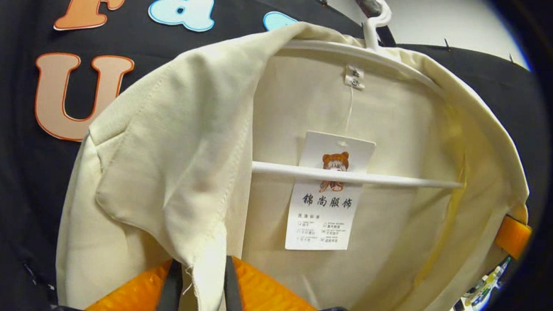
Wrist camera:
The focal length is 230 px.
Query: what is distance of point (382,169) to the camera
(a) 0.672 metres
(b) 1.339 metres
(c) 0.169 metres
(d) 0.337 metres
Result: c
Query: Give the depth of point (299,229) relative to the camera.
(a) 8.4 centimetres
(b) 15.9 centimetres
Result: b
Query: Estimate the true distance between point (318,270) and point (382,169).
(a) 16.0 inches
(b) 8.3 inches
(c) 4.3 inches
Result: c
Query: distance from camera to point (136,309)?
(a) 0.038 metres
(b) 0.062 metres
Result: b
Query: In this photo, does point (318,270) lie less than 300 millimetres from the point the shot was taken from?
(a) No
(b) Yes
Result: b
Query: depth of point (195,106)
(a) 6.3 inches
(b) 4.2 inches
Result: b
